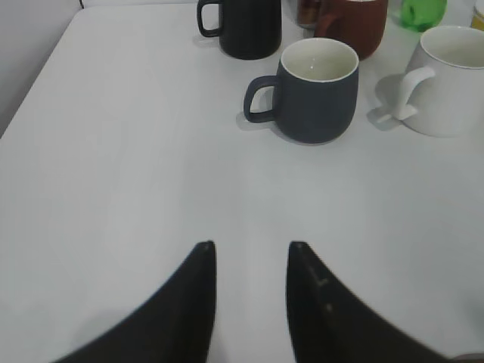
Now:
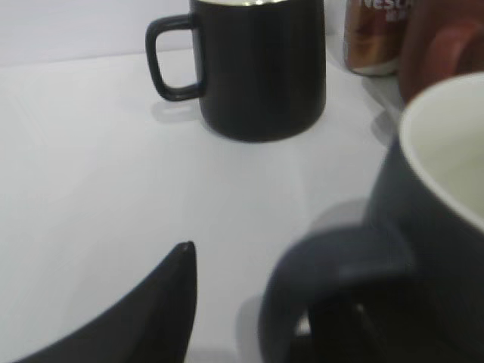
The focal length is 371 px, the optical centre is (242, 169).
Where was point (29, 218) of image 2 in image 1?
[149, 85]
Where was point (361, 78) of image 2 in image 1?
[303, 29]
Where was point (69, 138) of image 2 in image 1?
[154, 52]
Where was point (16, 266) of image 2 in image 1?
[151, 101]
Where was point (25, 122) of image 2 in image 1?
[126, 42]
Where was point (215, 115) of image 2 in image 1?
[227, 45]
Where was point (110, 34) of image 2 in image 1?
out of view
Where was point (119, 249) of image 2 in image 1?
[190, 97]
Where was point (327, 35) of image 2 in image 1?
out of view
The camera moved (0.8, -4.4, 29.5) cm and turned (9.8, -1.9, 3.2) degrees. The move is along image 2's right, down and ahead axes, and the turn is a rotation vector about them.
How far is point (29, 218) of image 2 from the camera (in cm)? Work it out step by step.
Same point in image 1: (149, 85)
Lens distortion: small
With the camera's turn undone = (149, 85) rotated by (-9.8, 1.9, -3.2) degrees = (161, 155)
Parallax in x = 161 - 29 = 132 px
Pixels from centre = 161 - 242 = -81 px
Depth = (focal length · move right - pixels from centre · move ahead) / parallax = (371 · 0.8 - (-81) · 29.5) / 132 = (296.8 - (-2389.5)) / 132 = 2686.3 / 132 = 20.4 cm
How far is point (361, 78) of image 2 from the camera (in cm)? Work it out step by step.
Same point in image 1: (303, 29)
Lens distortion: small
With the camera's turn undone = (303, 29) rotated by (-9.8, 1.9, -3.2) degrees = (307, 94)
Parallax in x = 307 - 361 = -54 px
Pixels from centre = 307 - 242 = 65 px
Depth = (focal length · move right - pixels from centre · move ahead) / parallax = (371 · 0.8 - 65 · 29.5) / (-54) = (296.8 - 1917.5) / (-54) = -1620.7 / (-54) = 30.0 cm
